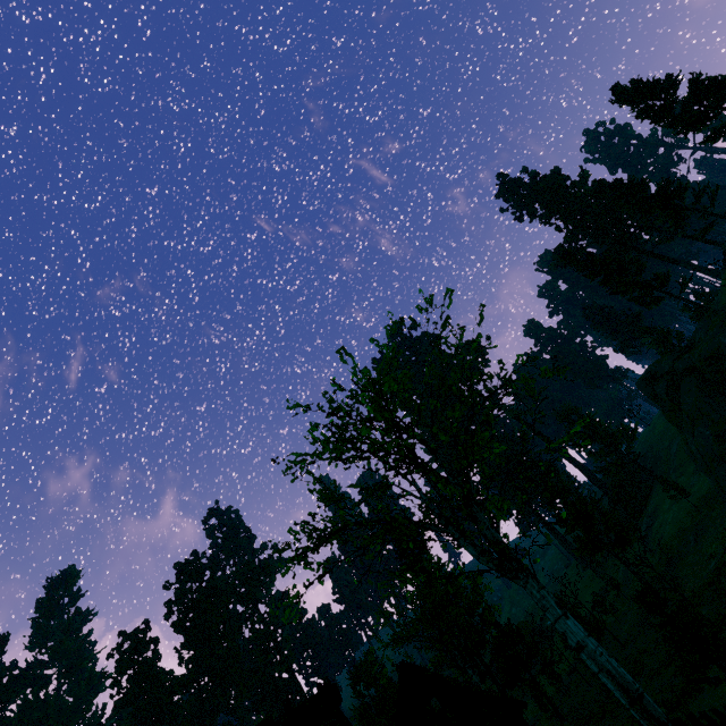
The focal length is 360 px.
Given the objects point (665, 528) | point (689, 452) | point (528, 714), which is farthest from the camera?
point (528, 714)

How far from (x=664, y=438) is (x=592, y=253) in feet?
118

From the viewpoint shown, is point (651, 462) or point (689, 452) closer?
point (689, 452)

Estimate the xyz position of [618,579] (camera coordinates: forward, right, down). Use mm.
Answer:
(49938, 35190, 29728)

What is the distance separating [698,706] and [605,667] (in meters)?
11.2

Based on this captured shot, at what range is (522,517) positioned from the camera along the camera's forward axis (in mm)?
67062

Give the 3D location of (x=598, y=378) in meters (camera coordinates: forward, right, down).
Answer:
(78.00, 50.58, 3.29)

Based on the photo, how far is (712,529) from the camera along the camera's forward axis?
98.4ft

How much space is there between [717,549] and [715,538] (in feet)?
5.67

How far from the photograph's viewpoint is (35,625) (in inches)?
3000

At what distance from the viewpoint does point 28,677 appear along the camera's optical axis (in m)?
69.4

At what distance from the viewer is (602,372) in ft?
253

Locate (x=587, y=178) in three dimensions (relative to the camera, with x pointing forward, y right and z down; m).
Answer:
(57.44, 35.45, -29.17)

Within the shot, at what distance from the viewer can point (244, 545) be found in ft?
249

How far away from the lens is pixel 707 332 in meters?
33.9

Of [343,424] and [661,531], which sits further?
[661,531]

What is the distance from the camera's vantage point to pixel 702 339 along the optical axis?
3453 cm

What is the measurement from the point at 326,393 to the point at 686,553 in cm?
3643

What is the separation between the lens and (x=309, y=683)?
73875 mm

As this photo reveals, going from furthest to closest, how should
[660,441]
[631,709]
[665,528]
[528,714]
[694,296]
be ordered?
[660,441], [694,296], [528,714], [665,528], [631,709]

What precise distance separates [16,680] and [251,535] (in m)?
49.6

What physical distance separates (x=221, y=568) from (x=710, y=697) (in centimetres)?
7845
